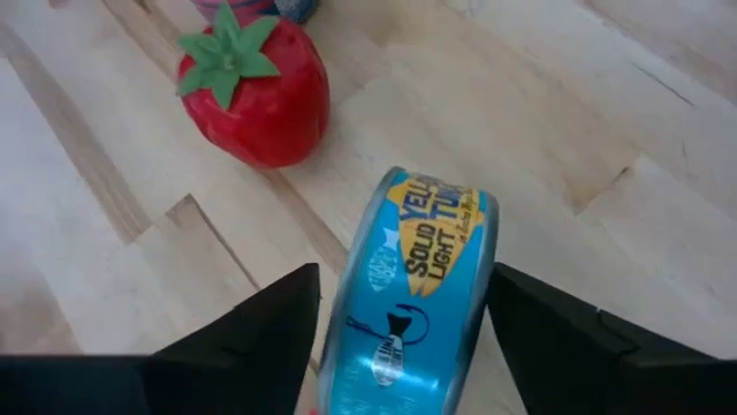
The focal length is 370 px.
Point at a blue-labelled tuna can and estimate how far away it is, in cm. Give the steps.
Position in the image: (413, 289)
Edge pixels: (340, 286), (479, 321)
Apparent span = √((479 - 340)² + (321 - 286)²) = 143 px
True span ≈ 3.3 cm
Depth = focal length × true span / apparent span = 370 × 3.3 / 143 = 8.5 cm
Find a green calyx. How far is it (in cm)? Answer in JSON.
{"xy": [226, 61], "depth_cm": 14.5}
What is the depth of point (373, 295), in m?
0.087
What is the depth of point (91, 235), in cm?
20.0
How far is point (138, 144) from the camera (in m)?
0.213
